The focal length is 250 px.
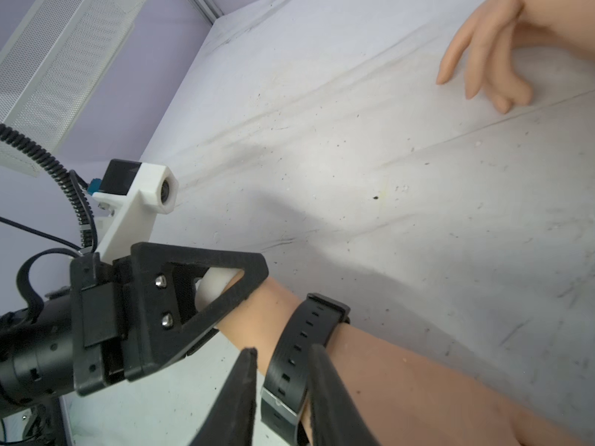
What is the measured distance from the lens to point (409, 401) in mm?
118

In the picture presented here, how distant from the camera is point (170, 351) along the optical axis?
0.412 feet

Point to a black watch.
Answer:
[307, 339]

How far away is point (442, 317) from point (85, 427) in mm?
417

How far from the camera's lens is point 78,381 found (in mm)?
109

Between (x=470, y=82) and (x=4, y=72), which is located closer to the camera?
(x=470, y=82)

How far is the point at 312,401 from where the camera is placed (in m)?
0.08

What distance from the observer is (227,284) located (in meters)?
0.15

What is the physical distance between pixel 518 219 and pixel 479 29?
10.7 cm

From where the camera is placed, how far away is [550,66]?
182mm

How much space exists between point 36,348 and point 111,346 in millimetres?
52

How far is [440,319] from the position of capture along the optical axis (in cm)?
16.3

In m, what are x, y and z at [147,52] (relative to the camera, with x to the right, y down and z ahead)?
(-0.332, -0.352, 0.522)

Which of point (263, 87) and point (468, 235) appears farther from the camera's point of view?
point (263, 87)

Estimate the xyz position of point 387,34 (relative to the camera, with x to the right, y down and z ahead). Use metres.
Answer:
(0.094, -0.188, 0.271)

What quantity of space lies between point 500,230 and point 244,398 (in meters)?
0.17

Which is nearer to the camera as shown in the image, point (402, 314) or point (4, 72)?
point (402, 314)

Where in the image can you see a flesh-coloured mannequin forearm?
(409, 378)

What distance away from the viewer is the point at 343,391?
7.3 centimetres
